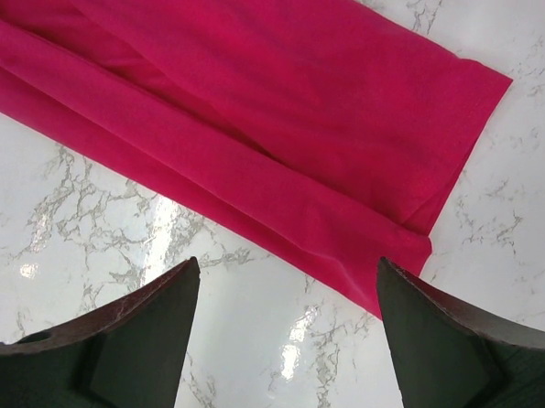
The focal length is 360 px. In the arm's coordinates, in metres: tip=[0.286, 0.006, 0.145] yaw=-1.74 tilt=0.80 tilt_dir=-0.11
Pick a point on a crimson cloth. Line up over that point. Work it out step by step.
Crimson cloth: pixel (312, 125)
Where the gripper would land: (298, 238)
Offset right in the picture ≈ 0.010 m
Offset up in the picture ≈ 0.083 m
Picture right, in the arm's axes = (cos(yaw), sin(yaw)) = (cos(-1.74), sin(-1.74)) = (-0.168, -0.986)
Picture up, in the arm's axes = (-sin(yaw), cos(yaw)) = (0.986, -0.168)
Move = offset right × picture right + offset up × picture up = 0.010 × (-0.168, -0.986) + 0.083 × (0.986, -0.168) = (0.080, -0.024) m
New position = tip + move = (0.286, 0.006) + (0.080, -0.024) = (0.366, -0.018) m
Length of the move = √(0.080² + (-0.024)²) = 0.084 m
Lined up already (within 0.02 m)? 0.084 ≥ 0.02, so no
